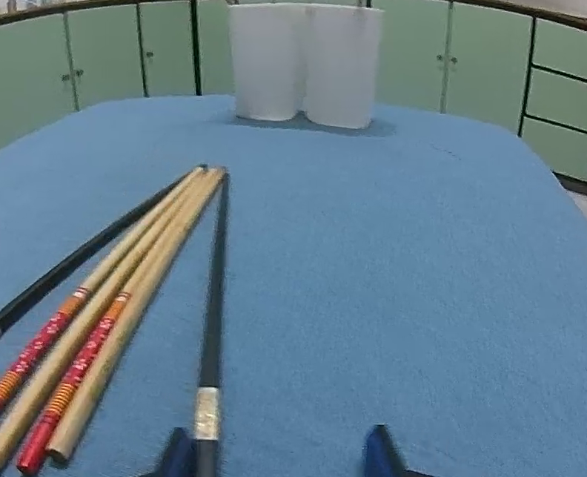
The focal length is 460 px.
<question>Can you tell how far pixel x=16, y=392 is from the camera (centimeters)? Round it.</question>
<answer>Looks like 14 centimeters.</answer>
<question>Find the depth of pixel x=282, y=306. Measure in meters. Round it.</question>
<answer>Around 0.18 meters.</answer>
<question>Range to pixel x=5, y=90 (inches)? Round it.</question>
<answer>Somewhere near 53 inches.</answer>
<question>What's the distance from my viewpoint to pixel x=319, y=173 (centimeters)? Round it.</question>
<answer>It's about 32 centimeters away.</answer>
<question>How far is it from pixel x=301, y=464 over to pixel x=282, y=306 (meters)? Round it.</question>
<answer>Around 0.08 meters, point to point.</answer>
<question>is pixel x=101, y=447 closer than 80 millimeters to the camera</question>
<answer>No.</answer>
